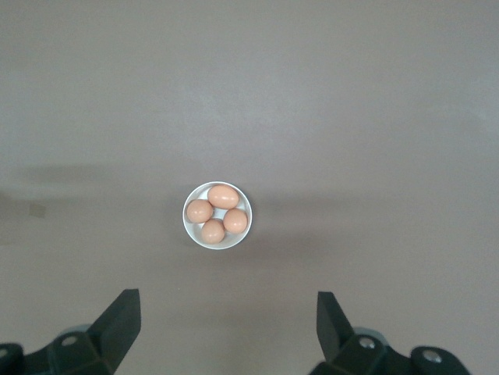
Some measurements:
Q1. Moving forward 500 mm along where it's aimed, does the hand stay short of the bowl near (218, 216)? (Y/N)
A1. N.

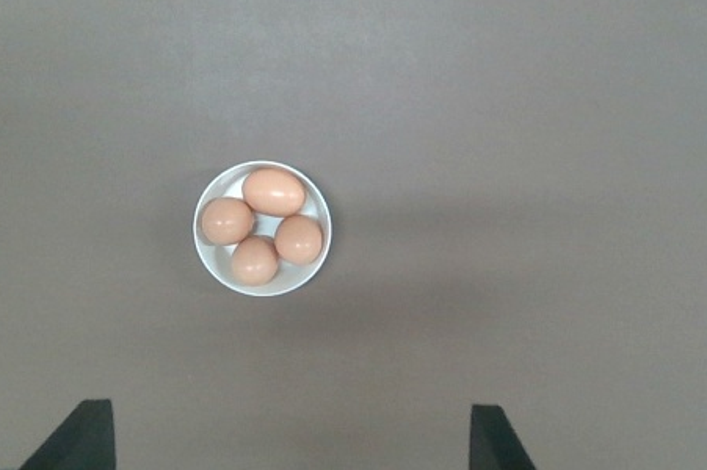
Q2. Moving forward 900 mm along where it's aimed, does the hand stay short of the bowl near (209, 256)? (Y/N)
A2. N.

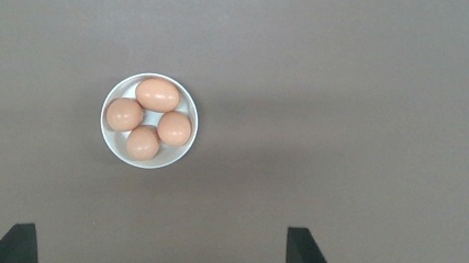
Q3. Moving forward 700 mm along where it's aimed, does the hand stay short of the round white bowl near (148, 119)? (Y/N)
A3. N.

